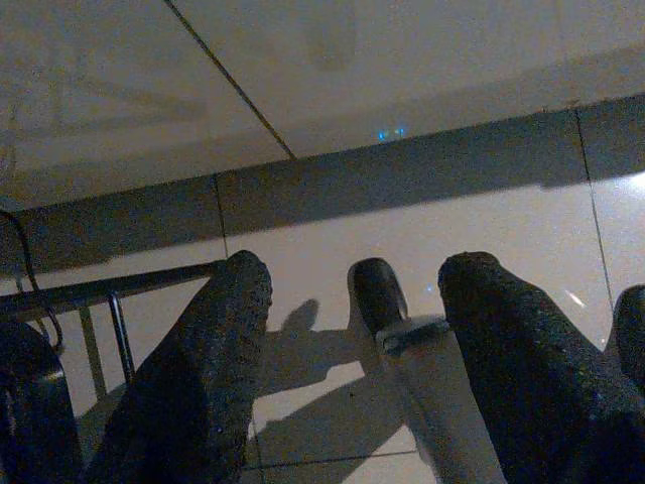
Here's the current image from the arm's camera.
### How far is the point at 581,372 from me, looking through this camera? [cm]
Approximately 6.1 centimetres.

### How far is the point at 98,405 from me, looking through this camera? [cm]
Approximately 66.5 centimetres.

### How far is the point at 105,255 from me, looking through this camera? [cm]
Approximately 66.9 centimetres.

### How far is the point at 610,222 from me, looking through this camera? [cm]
Approximately 59.0 centimetres.

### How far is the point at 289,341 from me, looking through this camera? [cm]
Approximately 64.5 centimetres.

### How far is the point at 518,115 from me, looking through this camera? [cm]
Approximately 52.1 centimetres.

